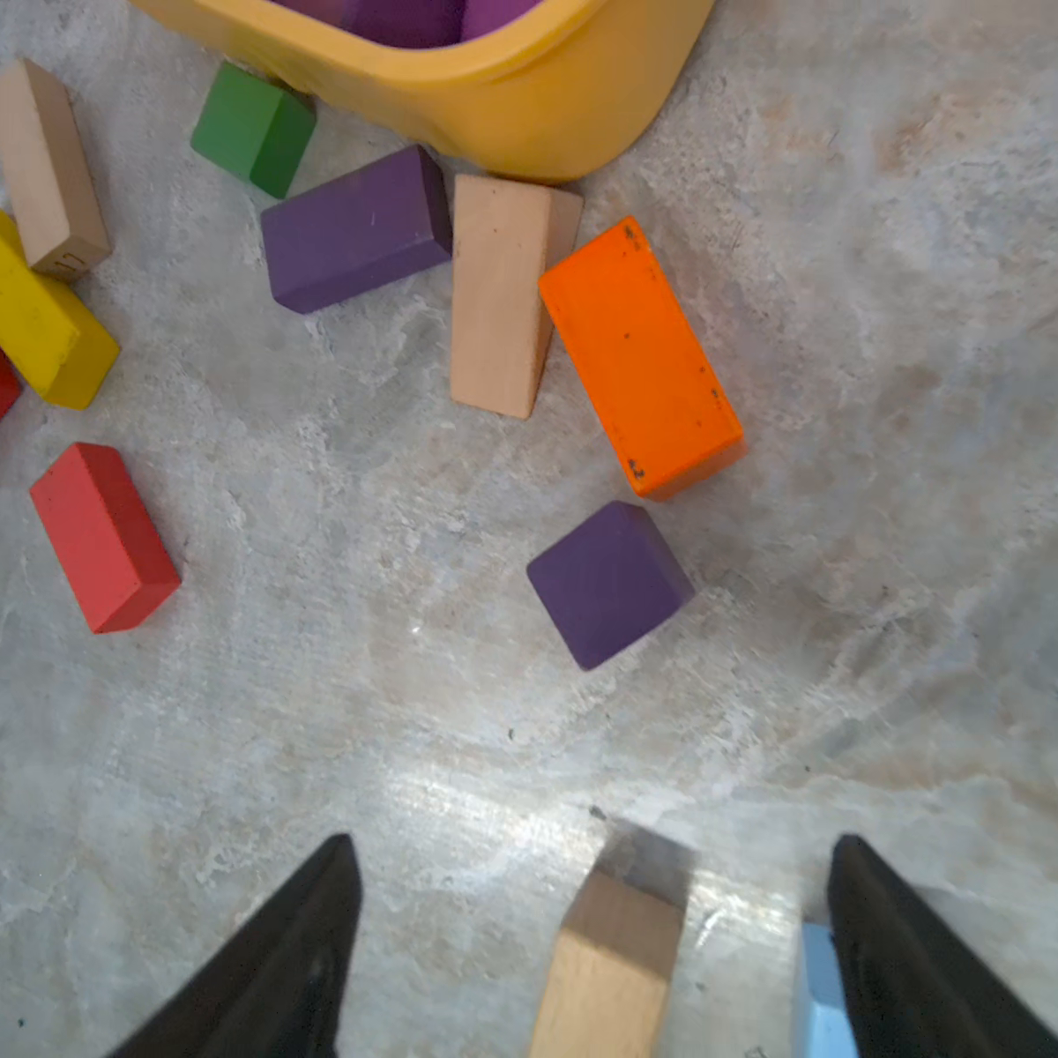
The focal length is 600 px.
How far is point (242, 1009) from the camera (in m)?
0.068
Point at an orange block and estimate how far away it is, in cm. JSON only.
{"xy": [638, 356], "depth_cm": 14.8}
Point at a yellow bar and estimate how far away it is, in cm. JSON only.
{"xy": [23, 302], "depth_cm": 22.7}
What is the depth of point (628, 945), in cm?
15.5
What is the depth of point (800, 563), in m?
0.167
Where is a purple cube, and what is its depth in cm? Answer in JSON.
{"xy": [604, 582], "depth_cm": 15.3}
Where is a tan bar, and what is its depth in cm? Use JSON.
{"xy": [501, 293], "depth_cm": 17.3}
